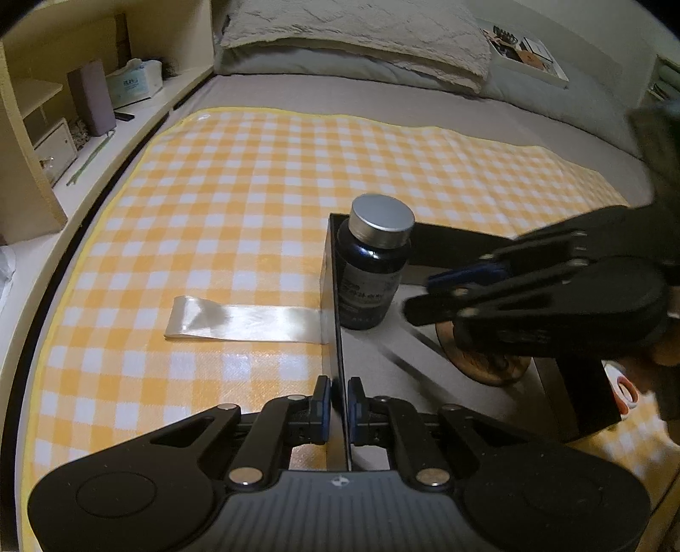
the depth at the surface at <110, 315>? 0.215 m
Who is nearer to the camera, the surface at <80, 198> or the surface at <363, 231>? The surface at <363, 231>
distance camera the surface at <279, 284> 0.262 m
Which one is closer up, the surface at <463, 211> or the surface at <216, 78>? The surface at <463, 211>
The surface at <219, 360> is less than 0.47 m from camera, true? Yes or no? Yes
Length of the straight line joining the surface at <279, 284> and the surface at <463, 211>? 0.269 m
